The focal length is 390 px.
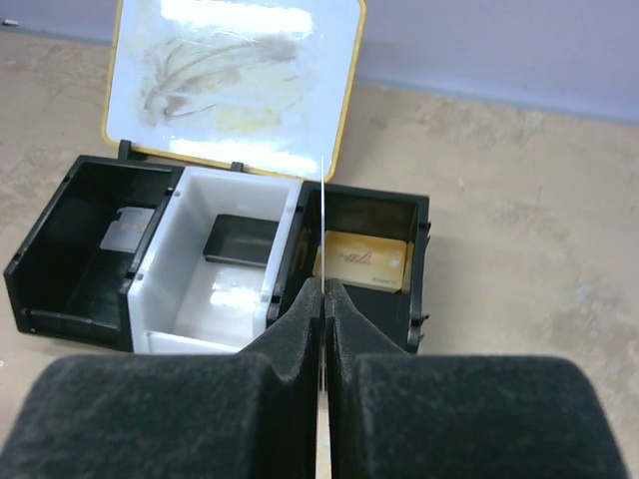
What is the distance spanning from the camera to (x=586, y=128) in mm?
493

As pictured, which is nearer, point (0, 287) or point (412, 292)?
point (412, 292)

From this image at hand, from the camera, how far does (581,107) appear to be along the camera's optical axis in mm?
512

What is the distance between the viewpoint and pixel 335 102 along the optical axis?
430mm

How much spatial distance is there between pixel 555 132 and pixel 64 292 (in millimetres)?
599

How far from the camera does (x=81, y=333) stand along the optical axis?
0.355 metres

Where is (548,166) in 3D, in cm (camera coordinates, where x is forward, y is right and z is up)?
(46.7, 26.8, 9.5)

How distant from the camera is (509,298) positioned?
1.278 feet

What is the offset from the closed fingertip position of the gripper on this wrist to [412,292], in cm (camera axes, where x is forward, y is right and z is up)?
(16.5, 7.1, -2.3)

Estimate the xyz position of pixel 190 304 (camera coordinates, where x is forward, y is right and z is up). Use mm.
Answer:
(399, -139, -61)

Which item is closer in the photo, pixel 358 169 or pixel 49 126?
pixel 358 169

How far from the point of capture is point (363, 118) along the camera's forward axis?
520 mm

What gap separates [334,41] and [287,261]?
0.257 metres

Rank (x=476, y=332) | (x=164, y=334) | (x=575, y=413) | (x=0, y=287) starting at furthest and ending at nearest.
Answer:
(x=0, y=287) → (x=476, y=332) → (x=164, y=334) → (x=575, y=413)

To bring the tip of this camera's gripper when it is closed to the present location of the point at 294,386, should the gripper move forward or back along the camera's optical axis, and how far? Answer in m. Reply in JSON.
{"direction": "back", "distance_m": 0.105}

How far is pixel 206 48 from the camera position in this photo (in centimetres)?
45.1

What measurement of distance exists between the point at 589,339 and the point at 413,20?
16.33 inches

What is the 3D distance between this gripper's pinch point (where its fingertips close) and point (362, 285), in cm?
25.3

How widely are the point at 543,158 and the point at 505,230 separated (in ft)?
0.398

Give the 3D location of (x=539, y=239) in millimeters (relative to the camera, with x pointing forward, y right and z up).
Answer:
(420, 231, 5)

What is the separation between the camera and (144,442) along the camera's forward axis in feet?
0.098

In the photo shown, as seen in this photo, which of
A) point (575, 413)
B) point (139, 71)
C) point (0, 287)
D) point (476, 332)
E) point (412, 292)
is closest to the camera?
point (575, 413)

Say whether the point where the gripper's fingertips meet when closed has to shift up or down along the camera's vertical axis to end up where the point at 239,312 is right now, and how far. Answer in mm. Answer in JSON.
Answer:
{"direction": "down", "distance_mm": 52}

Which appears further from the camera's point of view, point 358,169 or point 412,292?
point 358,169

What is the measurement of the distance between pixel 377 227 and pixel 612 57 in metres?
0.353

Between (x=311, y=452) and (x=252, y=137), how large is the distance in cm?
41.9

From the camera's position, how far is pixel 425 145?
0.493m
